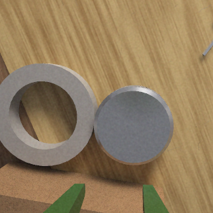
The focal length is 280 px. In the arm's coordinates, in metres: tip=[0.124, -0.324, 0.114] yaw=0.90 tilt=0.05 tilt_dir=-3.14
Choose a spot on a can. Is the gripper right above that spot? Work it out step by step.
Can: pixel (133, 125)
Going straight down, the gripper lands at: (130, 123)
Error right in the image ≈ 0.003 m
Error up in the image ≈ -0.003 m
Image right, in the arm's axes = (cos(yaw), sin(yaw)) = (cos(0.90), sin(0.90)) = (0.622, 0.783)
Image up, in the arm's axes = (-sin(yaw), cos(yaw)) = (-0.783, 0.622)
Move = error right × image right + error up × image up = 0.003 × (0.622, 0.783) + (-0.003) × (-0.783, 0.622) = (0.004, 0.000) m
New position = tip + move = (0.124, -0.324) + (0.004, 0.000) = (0.128, -0.324) m
Length of the move = √(0.004² + 0.000²) = 0.004 m
Lined up (within 0.02 m)? 0.004 < 0.02, so yes
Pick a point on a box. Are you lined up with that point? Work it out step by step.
Box: pixel (35, 191)
Going straight down, the gripper lands at: (130, 123)
Error right in the image ≈ -0.092 m
Error up in the image ≈ -0.066 m
Image right, in the arm's axes = (cos(yaw), sin(yaw)) = (cos(0.90), sin(0.90)) = (0.622, 0.783)
Image up, in the arm's axes = (-sin(yaw), cos(yaw)) = (-0.783, 0.622)
Move = error right × image right + error up × image up = -0.092 × (0.622, 0.783) + (-0.066) × (-0.783, 0.622) = (-0.006, -0.113) m
New position = tip + move = (0.124, -0.324) + (-0.006, -0.113) = (0.118, -0.437) m
Length of the move = √((-0.006)² + (-0.113)²) = 0.113 m
Lined up (within 0.02 m)? 0.113 ≥ 0.02, so no
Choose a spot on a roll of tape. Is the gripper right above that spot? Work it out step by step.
Roll of tape: pixel (14, 126)
Going straight down, the gripper lands at: (130, 123)
Error right in the image ≈ -0.133 m
Error up in the image ≈ -0.010 m
Image right, in the arm's axes = (cos(yaw), sin(yaw)) = (cos(0.90), sin(0.90)) = (0.622, 0.783)
Image up, in the arm's axes = (-sin(yaw), cos(yaw)) = (-0.783, 0.622)
Move = error right × image right + error up × image up = -0.133 × (0.622, 0.783) + (-0.010) × (-0.783, 0.622) = (-0.075, -0.110) m
New position = tip + move = (0.124, -0.324) + (-0.075, -0.110) = (0.049, -0.434) m
Length of the move = √((-0.075)² + (-0.110)²) = 0.133 m
Lined up (within 0.02 m)? 0.133 ≥ 0.02, so no
